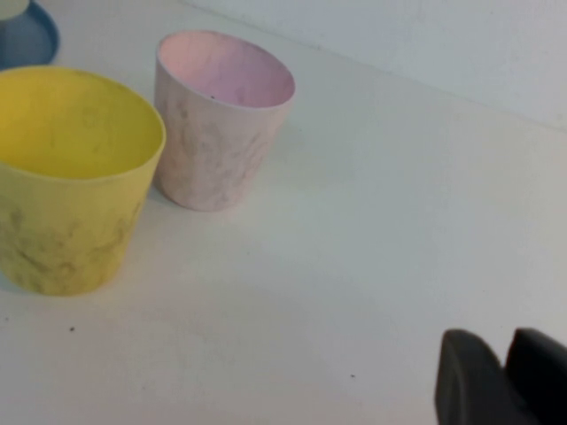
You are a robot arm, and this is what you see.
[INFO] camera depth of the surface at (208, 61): 328 mm
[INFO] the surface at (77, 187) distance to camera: 203 mm
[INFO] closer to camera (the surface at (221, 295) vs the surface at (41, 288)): The surface at (41, 288)
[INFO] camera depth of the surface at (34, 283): 251 mm
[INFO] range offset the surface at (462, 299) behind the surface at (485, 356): 260 mm
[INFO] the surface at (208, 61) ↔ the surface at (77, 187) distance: 154 mm
